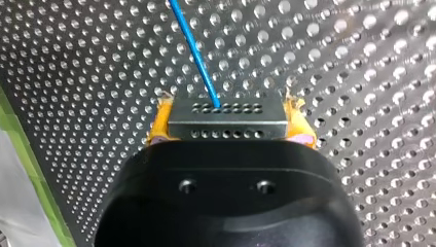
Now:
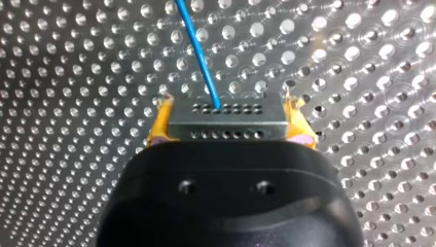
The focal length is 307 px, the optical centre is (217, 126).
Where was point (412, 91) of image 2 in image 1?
[424, 103]
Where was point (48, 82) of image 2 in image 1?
[119, 102]
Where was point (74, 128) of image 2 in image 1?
[139, 138]
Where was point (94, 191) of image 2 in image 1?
hidden
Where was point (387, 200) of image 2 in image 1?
[408, 196]
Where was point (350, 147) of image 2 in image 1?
[372, 151]
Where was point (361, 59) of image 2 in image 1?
[378, 78]
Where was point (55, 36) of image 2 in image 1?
[125, 66]
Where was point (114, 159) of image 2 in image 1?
hidden
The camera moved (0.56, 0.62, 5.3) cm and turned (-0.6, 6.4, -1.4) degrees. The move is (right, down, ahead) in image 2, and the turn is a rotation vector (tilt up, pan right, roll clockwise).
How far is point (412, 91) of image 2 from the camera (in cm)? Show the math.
In image 1: (424, 103)
Lens distortion: small
With the camera's turn undone = (424, 103) rotated by (0.6, -6.4, 1.4) degrees = (378, 106)
Parallax in x = 378 - 412 = -34 px
Pixels from centre = 378 - 217 = 161 px
Depth = (focal length * move right - pixels from centre * move ahead) / parallax = (307 * 0.56 - 161 * 5.3) / (-34) = (171.92 - 853.3) / (-34) = -681.38 / (-34) = 20.0 cm
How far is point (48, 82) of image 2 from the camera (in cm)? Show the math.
In image 1: (119, 102)
Lens distortion: small
With the camera's turn undone = (119, 102) rotated by (0.6, -6.4, 1.4) degrees = (80, 95)
Parallax in x = 80 - 48 = 32 px
Pixels from centre = 80 - 217 = -137 px
Depth = (focal length * move right - pixels from centre * move ahead) / parallax = (307 * 0.56 - (-137) * 5.3) / 32 = (171.92 - (-726.1)) / 32 = 898.02 / 32 = 28.1 cm
